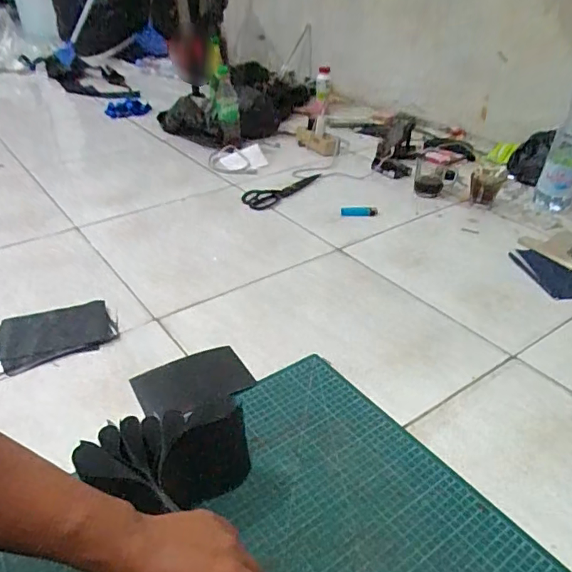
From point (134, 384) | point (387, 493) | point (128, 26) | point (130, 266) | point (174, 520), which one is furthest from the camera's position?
point (128, 26)

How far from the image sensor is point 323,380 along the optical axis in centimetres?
68.9

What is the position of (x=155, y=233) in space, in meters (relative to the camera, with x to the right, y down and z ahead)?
(-0.278, -0.110, 1.060)

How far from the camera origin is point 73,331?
0.773m

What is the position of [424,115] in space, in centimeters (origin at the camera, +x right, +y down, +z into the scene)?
(48.2, -59.0, 180.0)

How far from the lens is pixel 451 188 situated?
1.262 m

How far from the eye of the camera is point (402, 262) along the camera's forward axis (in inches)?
38.36

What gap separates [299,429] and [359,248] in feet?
1.583

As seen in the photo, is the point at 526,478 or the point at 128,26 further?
the point at 128,26

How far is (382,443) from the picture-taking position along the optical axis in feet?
1.969

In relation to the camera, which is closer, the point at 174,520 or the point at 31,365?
the point at 174,520

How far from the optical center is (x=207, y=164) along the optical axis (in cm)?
133.7

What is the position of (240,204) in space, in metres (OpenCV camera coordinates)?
(-0.106, -0.186, 1.172)

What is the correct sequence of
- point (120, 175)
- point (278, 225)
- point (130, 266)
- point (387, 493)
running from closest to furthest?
point (387, 493) < point (130, 266) < point (278, 225) < point (120, 175)

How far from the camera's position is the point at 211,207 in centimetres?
115.5

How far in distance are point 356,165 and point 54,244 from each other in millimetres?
781

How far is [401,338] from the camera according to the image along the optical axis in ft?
2.554

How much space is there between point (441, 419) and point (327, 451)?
0.532 feet

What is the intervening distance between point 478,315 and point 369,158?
69.7cm

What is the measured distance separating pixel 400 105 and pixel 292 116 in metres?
0.431

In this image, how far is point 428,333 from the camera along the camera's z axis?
79.2 centimetres

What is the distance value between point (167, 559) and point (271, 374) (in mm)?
366

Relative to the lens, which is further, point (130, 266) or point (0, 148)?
point (0, 148)
